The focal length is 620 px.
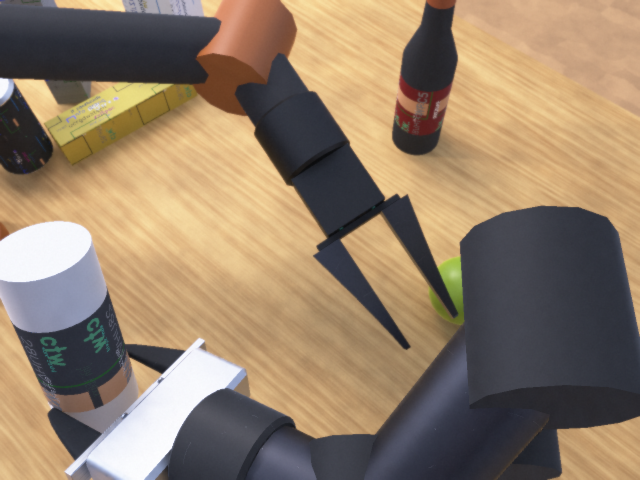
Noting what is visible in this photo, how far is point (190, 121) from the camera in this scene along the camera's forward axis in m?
0.815

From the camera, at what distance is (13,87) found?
69.0 centimetres

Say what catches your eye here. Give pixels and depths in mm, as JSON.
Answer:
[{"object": "bottle", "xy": [67, 322], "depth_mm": 376}]

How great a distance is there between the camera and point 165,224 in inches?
29.09

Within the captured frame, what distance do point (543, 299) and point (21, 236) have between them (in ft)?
1.009

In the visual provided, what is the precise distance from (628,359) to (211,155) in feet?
1.996

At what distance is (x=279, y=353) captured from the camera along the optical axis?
2.164 ft

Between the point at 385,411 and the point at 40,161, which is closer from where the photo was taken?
the point at 385,411

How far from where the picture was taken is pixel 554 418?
301 mm

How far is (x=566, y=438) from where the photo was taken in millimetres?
613

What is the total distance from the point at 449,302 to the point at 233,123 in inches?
15.90

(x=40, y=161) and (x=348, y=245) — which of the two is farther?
(x=40, y=161)

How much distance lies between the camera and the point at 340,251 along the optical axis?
55.6 centimetres

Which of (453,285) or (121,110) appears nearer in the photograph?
(453,285)

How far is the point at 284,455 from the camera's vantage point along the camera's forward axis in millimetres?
353

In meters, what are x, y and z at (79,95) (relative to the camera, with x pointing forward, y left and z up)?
(0.821, 0.317, 0.190)

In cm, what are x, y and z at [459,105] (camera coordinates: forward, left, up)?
(82.1, -18.4, 17.7)

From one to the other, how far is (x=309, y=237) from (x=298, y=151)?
0.652ft
